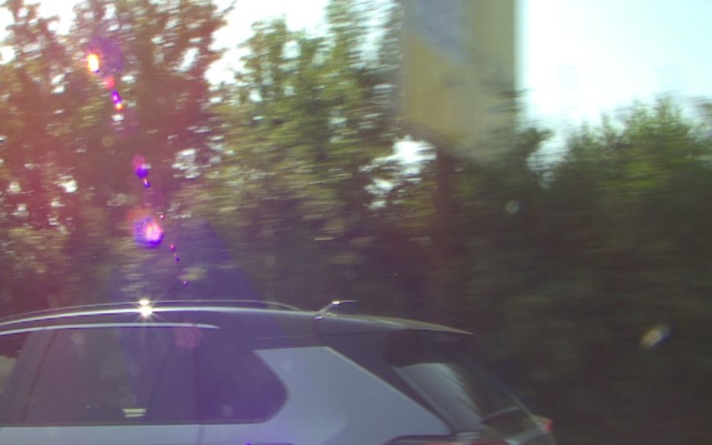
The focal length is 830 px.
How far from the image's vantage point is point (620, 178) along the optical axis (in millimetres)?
8664

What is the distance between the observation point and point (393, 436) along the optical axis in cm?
268

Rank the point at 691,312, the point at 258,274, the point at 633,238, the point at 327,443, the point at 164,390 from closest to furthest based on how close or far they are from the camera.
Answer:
the point at 327,443 < the point at 164,390 < the point at 691,312 < the point at 633,238 < the point at 258,274

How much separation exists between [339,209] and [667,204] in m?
3.34

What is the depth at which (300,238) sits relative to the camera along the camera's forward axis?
8.64 meters

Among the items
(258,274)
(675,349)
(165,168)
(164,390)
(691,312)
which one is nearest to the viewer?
(164,390)

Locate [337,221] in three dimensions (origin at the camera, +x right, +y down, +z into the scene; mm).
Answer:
(-221, -10, 8722)

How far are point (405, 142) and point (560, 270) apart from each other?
2.01m

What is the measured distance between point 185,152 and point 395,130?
6458 mm

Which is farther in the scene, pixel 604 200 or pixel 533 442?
pixel 604 200

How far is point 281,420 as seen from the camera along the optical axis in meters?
2.87

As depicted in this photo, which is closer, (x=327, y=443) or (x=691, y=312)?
(x=327, y=443)

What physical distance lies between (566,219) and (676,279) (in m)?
1.06

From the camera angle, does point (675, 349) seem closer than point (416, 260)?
Yes

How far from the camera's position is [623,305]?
7.45 meters

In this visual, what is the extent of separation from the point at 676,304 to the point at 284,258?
377cm

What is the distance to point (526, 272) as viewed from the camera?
7703mm

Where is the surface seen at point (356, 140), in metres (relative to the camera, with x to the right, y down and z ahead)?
(-0.04, -0.86, 9.62)

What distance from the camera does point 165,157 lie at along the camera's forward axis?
12720 mm

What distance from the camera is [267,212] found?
9.28 m

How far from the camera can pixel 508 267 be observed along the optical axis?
306 inches

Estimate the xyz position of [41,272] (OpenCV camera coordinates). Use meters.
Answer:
(-4.02, 0.58, 10.17)

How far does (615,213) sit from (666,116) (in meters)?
0.99
